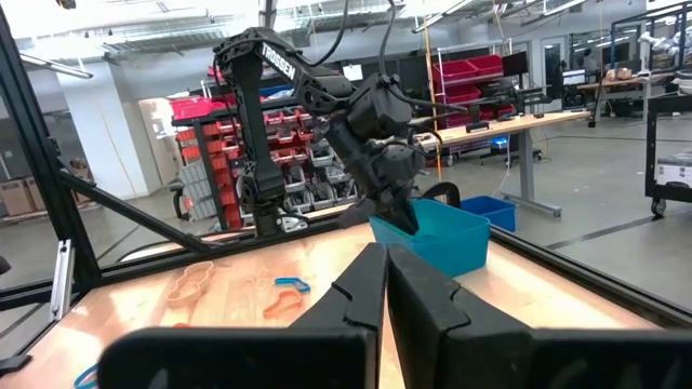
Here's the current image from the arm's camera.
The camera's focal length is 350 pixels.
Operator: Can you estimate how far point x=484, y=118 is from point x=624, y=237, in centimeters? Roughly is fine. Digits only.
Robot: 158
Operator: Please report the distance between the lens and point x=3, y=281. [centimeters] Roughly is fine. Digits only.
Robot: 270
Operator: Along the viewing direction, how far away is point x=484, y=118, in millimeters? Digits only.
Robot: 3343
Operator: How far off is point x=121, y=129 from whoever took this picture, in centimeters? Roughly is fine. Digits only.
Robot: 481
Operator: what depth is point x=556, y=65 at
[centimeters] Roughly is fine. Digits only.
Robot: 492
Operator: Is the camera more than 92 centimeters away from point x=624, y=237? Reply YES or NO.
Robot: YES
